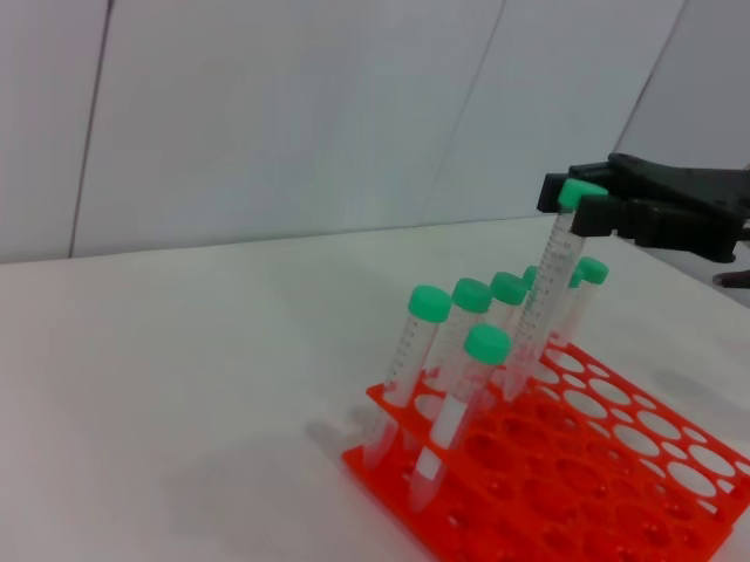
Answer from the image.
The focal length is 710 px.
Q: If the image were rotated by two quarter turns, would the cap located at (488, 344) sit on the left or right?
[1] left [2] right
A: [1]
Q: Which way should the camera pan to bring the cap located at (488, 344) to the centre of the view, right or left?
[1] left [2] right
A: [2]
